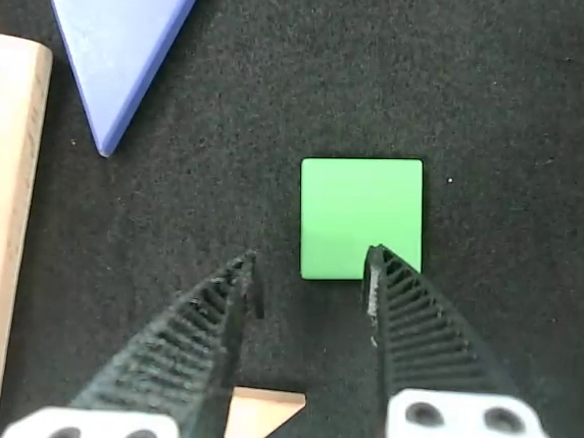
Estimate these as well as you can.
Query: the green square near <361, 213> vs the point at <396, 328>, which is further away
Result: The green square near <361, 213>.
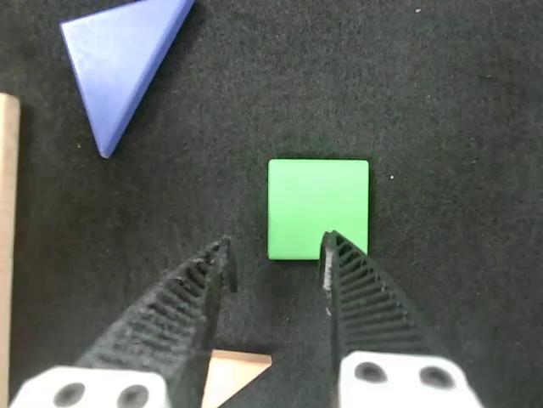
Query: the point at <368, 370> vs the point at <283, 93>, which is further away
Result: The point at <283, 93>.
